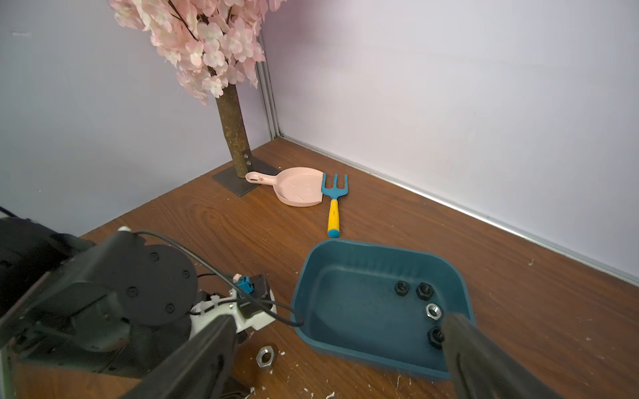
[request] how far up or down should you move the gripper, in its own frame, to line up on the shiny silver hexagonal nut located at (267,353)? A rough figure will do.
[reply] Down by 10 in
[request] sideways offset the shiny silver hexagonal nut located at (267,353) vs gripper
A rough figure will do.
[reply] Left by 4 in
[request] Along the direction of approach, how far does the shiny silver hexagonal nut located at (267,353) lie ahead of the tips? A rough figure will do.
[reply] 6 in
